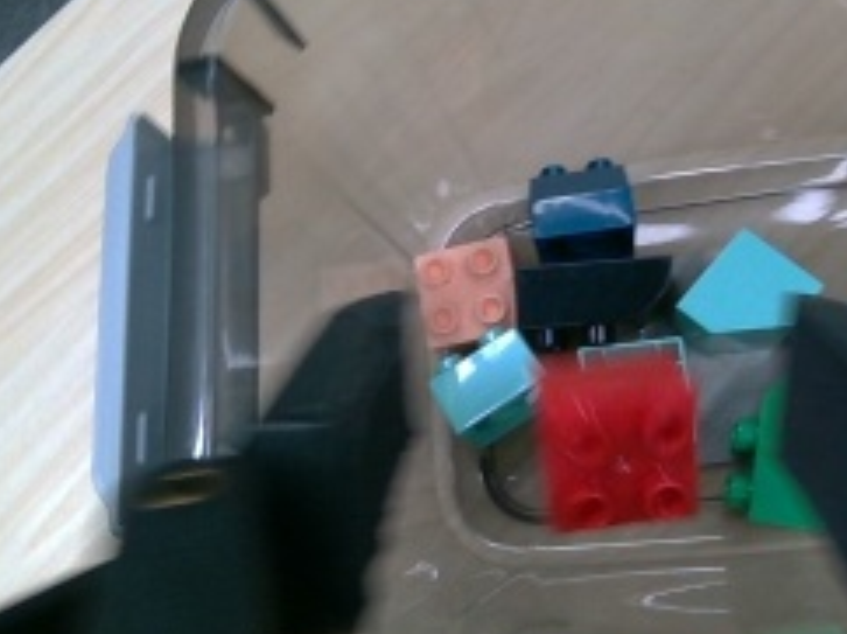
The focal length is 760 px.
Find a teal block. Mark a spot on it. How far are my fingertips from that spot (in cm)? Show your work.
Where the fingertips would meet: at (596, 366), depth ~ 11.4 cm
Teal block: at (740, 299), depth ~ 22.0 cm
Forward = object depth - fingertip depth = 22.0 - 11.4 = 10.6 cm
Right of the fingertips ~ 5.1 cm
Down from the fingertips ~ -1.2 cm
Straight-line distance = sqrt(forward**2 + right**2 + down**2) = sqrt(10.6**2 + 5.1**2 + (-1.2)**2) = 11.8 cm
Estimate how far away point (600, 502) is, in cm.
18.2
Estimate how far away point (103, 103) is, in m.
0.32
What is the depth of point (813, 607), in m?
0.23
